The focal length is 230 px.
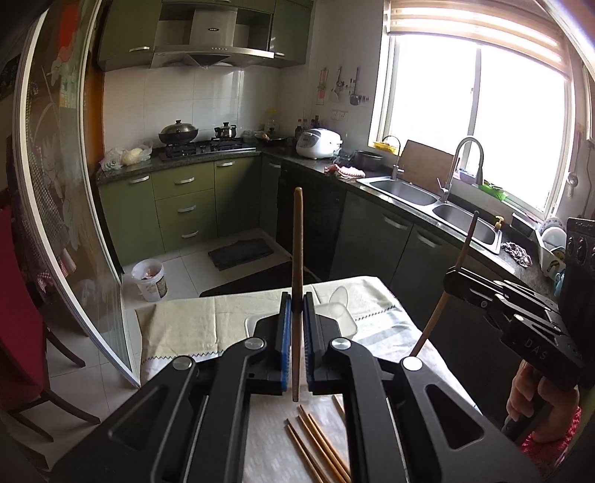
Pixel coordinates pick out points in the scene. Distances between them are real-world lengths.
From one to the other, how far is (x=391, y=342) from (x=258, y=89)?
7.692 ft

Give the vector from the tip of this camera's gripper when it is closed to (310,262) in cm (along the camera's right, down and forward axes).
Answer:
(10.6, 9.9, 147.1)

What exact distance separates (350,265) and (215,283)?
0.934 m

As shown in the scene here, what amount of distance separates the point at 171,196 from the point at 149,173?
24.8cm

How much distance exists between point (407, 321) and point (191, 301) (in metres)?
0.520

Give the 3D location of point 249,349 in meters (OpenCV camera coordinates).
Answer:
(-0.017, 0.039, 0.077)

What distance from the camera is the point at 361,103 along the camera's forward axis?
4.806 feet

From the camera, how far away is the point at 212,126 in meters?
1.826

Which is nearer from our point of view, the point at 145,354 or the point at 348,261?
the point at 145,354

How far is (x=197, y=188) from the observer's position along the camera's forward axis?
153.4 centimetres

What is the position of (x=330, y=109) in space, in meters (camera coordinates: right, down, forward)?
(0.296, -1.137, 1.692)

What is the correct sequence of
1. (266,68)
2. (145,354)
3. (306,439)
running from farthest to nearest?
(266,68) > (145,354) > (306,439)

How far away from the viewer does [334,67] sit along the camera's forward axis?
1.494 metres

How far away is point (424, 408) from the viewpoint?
4.5 cm

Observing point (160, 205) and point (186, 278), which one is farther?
point (186, 278)

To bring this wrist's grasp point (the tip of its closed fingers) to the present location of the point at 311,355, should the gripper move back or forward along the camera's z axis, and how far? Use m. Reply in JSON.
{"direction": "back", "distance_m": 0.054}

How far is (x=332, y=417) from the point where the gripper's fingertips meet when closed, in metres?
0.311

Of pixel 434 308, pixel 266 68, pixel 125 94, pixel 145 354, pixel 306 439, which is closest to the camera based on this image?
pixel 306 439

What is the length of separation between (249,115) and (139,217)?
142.3 cm

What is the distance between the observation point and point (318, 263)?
1.520m

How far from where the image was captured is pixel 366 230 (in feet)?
3.659

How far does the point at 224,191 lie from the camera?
1.688m

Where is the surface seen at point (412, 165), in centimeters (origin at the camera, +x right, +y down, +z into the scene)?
(75.4, -50.7, 127.8)

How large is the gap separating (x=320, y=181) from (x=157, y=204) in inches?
44.10

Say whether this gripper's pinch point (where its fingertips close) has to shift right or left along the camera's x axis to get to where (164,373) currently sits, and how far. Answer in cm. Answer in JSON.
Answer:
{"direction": "left", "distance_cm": 4.4}

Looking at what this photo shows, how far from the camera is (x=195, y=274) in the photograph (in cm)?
160.0

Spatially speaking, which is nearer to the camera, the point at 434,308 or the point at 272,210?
the point at 434,308
